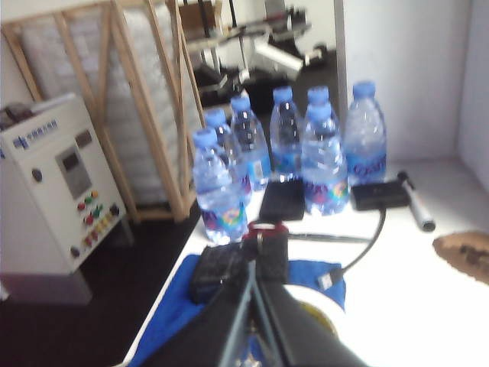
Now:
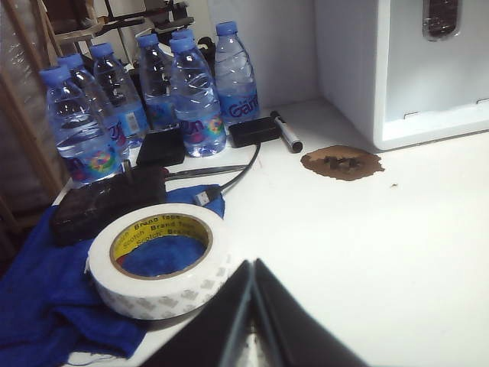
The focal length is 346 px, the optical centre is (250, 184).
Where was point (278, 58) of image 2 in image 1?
[413, 114]
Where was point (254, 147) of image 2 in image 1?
[377, 213]
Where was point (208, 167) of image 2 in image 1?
[330, 234]
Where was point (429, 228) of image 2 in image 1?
out of view
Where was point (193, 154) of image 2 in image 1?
[313, 211]
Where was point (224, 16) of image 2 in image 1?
[362, 73]
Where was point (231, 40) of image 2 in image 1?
[367, 101]
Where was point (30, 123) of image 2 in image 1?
[159, 130]
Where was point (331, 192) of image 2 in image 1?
[468, 296]
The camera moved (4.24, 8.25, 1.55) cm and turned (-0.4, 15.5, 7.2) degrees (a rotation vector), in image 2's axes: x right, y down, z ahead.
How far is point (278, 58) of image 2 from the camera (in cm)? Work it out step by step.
Match in image 1: (413, 114)
Lens distortion: small
With the camera's turn undone = (413, 114) rotated by (0.4, -15.5, -7.2) degrees = (301, 104)
Shift in y = 104 - 58 = 46 px
Pixels from centre = 104 - 184 = -80 px
Depth = (focal length * move down - pixels from centre * move ahead) / shift = (346 * 8.25 - (-80) * 1.55) / 46 = (2854.5 - (-124)) / 46 = 2978.5 / 46 = 64.8 cm
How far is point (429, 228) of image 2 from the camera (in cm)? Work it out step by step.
Match in image 1: out of view, so can't triangulate
Depth: about 32.8 cm
